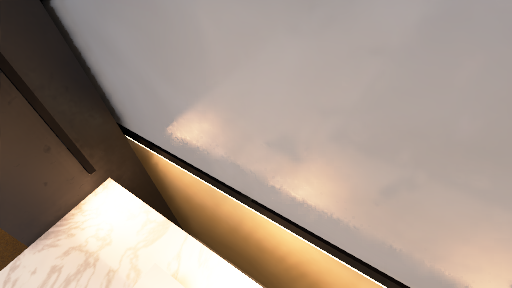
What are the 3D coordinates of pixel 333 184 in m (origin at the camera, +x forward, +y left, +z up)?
(0.565, -0.135, -0.071)

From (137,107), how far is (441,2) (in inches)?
31.22

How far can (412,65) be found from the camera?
33.3cm

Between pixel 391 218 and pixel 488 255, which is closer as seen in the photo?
pixel 488 255

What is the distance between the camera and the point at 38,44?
2.612 feet

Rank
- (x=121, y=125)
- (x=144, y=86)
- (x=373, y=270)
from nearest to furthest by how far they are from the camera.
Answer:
1. (x=373, y=270)
2. (x=144, y=86)
3. (x=121, y=125)

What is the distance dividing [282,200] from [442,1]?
529 millimetres

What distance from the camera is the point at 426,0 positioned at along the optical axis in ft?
0.936

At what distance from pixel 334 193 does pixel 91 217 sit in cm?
79.7

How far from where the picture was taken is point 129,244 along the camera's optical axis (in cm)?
92.9

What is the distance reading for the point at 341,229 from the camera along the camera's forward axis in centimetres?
65.6

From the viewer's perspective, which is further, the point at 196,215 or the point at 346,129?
the point at 196,215

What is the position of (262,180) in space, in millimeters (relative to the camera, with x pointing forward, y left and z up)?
(727, -15, -82)

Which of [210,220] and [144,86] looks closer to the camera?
[144,86]

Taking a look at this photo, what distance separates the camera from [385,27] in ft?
1.062

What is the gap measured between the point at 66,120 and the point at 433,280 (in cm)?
97.4

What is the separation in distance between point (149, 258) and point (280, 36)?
73.4 cm

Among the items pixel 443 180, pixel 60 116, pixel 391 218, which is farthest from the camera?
pixel 60 116

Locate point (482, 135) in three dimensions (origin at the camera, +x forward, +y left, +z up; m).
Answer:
(0.337, -0.236, 0.009)

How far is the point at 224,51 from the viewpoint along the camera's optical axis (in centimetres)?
50.4

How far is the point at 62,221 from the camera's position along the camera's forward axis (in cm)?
101.7

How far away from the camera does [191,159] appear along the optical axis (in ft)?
3.005

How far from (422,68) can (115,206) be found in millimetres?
972
